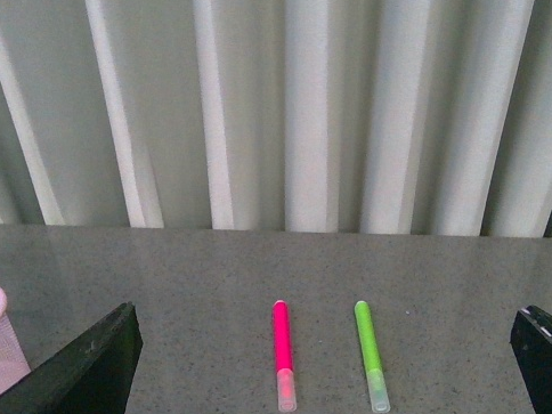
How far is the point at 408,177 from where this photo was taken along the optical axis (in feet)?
1.982

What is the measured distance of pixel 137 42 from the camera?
0.559 m

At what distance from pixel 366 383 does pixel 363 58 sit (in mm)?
388

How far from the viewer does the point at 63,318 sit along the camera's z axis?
50.0cm

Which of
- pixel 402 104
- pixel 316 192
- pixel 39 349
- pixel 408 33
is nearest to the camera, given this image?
pixel 39 349

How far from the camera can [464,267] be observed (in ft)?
1.901

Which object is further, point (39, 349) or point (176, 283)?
point (176, 283)

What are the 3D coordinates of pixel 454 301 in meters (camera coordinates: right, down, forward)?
(0.206, 0.109, 0.517)

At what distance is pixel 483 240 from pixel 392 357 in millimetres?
286

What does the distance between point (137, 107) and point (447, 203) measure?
43.9cm

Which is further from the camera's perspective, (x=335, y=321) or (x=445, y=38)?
(x=445, y=38)

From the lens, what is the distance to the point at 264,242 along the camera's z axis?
63.8cm

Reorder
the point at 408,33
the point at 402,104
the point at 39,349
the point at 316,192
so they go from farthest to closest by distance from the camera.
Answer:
the point at 316,192, the point at 402,104, the point at 408,33, the point at 39,349

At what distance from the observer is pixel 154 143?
628 mm

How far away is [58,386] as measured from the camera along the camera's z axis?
0.237ft

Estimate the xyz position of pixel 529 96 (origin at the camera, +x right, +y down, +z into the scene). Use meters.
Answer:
(0.313, -0.137, 0.556)

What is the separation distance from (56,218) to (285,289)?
1.233 ft

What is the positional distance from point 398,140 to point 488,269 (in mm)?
201

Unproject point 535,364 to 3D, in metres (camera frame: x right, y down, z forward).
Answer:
(0.052, 0.032, 0.090)

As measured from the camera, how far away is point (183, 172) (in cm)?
65.9

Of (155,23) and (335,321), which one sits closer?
(335,321)

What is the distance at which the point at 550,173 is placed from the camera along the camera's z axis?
1.919ft

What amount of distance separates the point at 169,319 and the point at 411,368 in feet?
0.841
